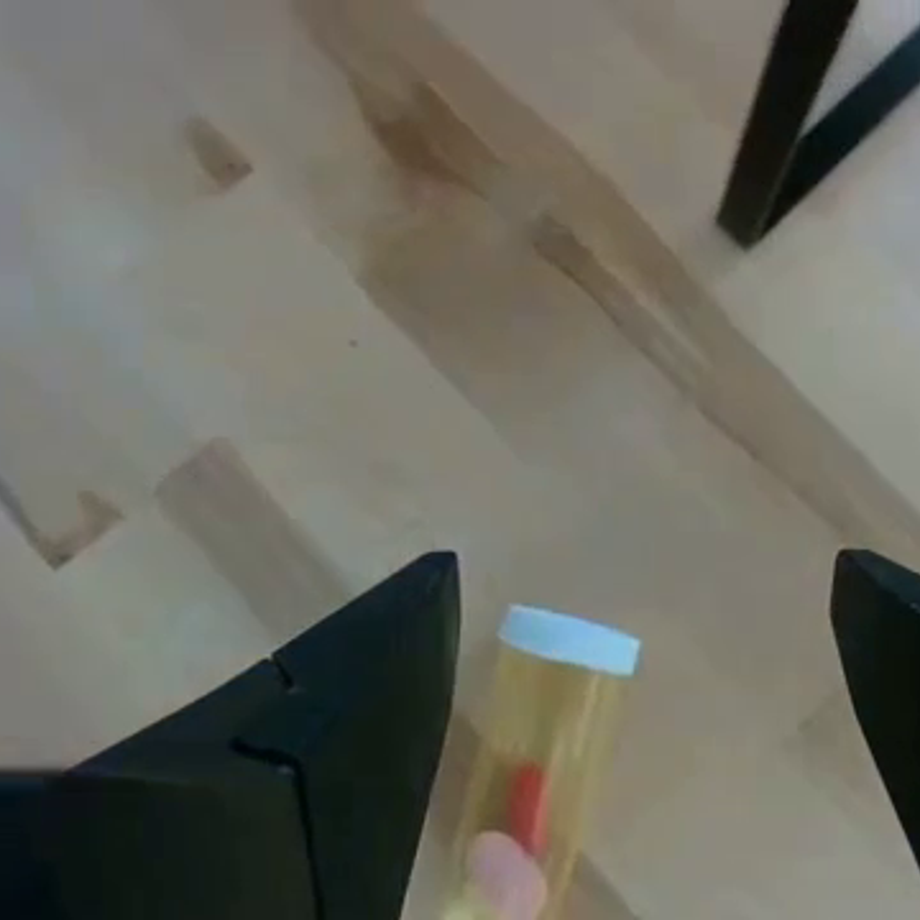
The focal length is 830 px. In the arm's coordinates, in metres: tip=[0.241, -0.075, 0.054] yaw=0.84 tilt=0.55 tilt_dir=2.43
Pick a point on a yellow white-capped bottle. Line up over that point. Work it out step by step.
Yellow white-capped bottle: at (553, 716)
Going straight down, the gripper lands at: (643, 597)
Error right in the picture ~ -0.018 m
Error up in the picture ~ -0.023 m
Picture right, in the arm's axes = (cos(yaw), sin(yaw)) = (cos(0.84), sin(0.84)) = (0.667, 0.745)
Picture up, in the arm's axes = (-sin(yaw), cos(yaw)) = (-0.745, 0.667)
Move = error right * picture right + error up * picture up = -0.018 * (0.667, 0.745) + (-0.023) * (-0.745, 0.667) = (0.005, -0.029) m
New position = tip + move = (0.241, -0.075) + (0.005, -0.029) = (0.246, -0.104) m
Distance to move = sqrt(0.005**2 + (-0.029)**2) = 0.029 m
Lined up to begin with (within 0.02 m)? 0.029 >= 0.02, so no
